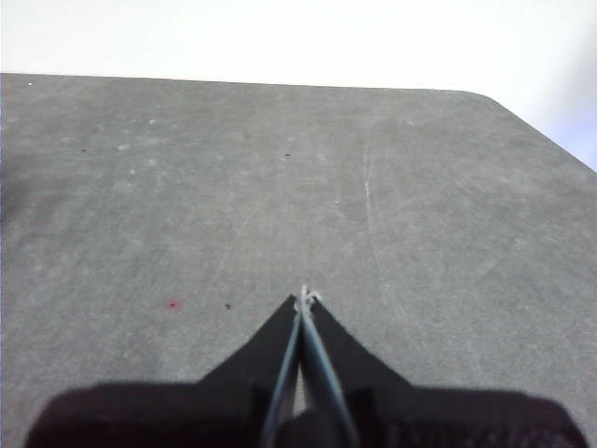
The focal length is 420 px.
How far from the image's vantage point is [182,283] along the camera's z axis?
305 mm

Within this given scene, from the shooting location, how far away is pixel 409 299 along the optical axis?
1.010ft

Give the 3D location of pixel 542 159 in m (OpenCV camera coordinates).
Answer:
(0.300, -0.081, 0.537)

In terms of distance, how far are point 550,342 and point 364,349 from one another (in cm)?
24.7

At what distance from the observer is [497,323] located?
294 mm

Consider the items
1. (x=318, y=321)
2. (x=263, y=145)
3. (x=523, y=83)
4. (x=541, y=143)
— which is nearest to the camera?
(x=318, y=321)

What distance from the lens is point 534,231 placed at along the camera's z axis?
39.4 centimetres

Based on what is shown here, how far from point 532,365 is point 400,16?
578 millimetres

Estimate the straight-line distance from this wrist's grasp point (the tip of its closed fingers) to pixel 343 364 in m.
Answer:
0.048

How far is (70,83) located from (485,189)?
621mm

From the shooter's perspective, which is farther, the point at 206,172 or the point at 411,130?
the point at 411,130

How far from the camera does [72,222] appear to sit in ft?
1.165

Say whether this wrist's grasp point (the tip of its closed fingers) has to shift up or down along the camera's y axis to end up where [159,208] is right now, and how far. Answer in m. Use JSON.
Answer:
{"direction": "up", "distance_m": 0.039}

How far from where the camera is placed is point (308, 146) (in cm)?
52.2

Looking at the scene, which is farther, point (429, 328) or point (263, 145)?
point (263, 145)

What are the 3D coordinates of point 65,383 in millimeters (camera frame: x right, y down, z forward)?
(-132, 88, 232)

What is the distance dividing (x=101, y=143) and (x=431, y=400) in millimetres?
510

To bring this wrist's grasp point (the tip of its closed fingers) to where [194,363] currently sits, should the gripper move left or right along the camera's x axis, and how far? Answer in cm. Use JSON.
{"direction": "left", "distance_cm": 6.6}

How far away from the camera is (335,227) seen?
37.8cm

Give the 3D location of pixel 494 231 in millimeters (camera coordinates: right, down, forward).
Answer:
(175, 8, 391)

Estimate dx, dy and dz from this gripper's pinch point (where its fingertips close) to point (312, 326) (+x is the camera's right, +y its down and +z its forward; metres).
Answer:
(0.002, 0.000, -0.029)

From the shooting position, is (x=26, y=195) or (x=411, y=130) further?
(x=411, y=130)

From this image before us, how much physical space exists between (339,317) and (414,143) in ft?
1.098

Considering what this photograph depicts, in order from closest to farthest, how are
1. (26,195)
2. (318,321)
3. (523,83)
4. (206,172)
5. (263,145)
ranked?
(318,321) → (26,195) → (206,172) → (263,145) → (523,83)

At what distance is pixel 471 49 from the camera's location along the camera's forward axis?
70.5 cm

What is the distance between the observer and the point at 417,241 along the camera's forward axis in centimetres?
36.9

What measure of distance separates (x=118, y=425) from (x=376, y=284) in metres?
0.279
